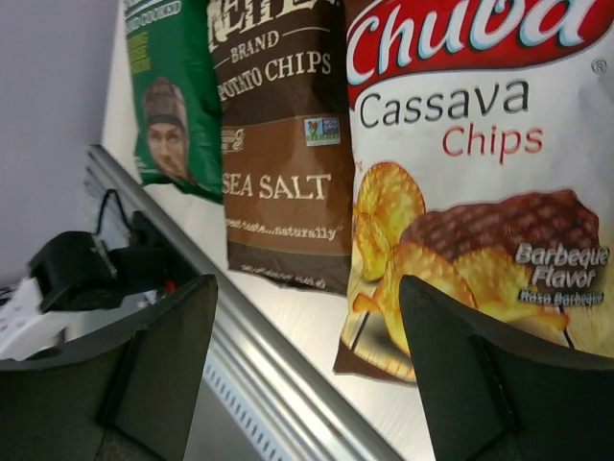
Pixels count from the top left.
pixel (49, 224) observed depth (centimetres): 68.1
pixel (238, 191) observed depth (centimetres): 31.6
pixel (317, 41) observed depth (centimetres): 24.5
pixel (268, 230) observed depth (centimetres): 30.2
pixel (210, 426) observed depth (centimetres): 48.6
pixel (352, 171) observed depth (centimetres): 26.7
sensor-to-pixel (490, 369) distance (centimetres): 7.3
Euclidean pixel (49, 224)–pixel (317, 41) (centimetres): 66.0
